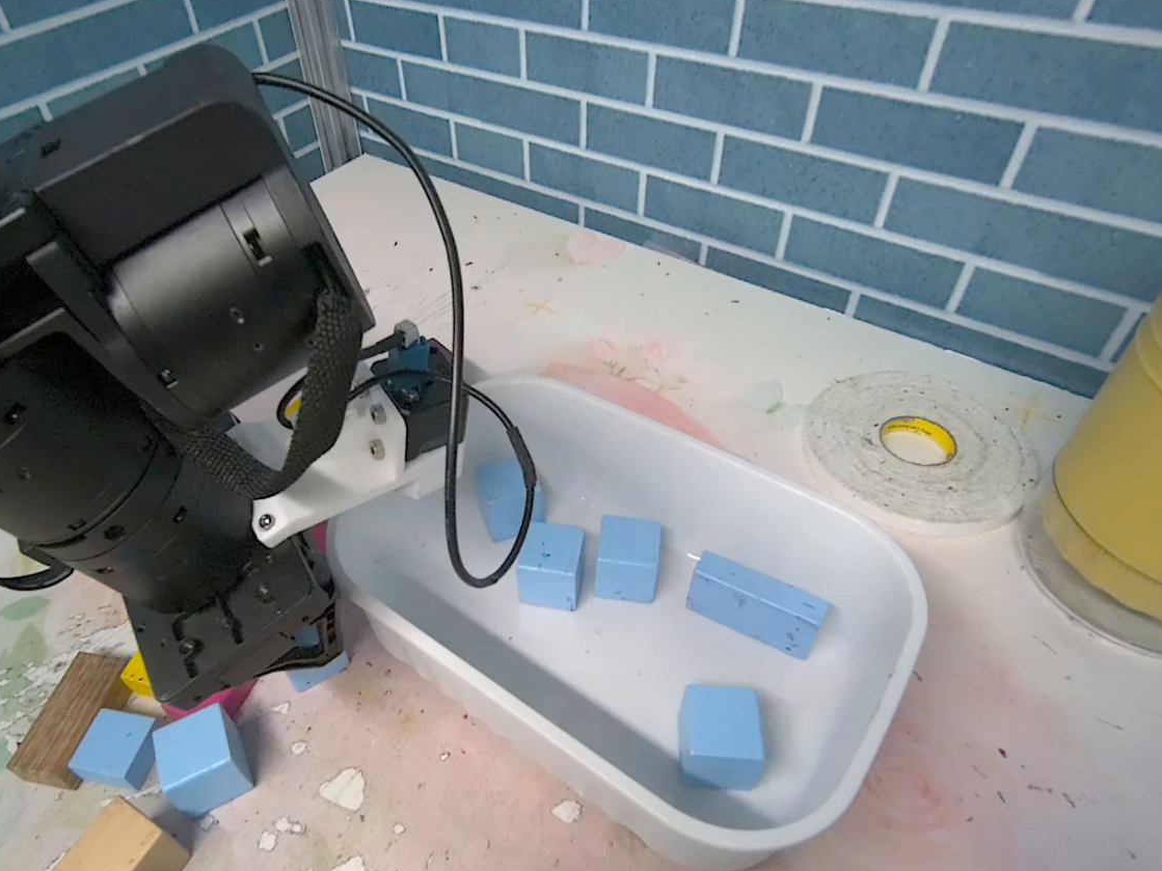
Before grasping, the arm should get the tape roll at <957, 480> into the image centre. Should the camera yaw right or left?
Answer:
Right
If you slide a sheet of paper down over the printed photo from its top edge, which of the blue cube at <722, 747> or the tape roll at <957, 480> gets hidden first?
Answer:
The tape roll
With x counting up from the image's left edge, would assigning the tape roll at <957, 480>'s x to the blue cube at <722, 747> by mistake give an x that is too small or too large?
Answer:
Too large
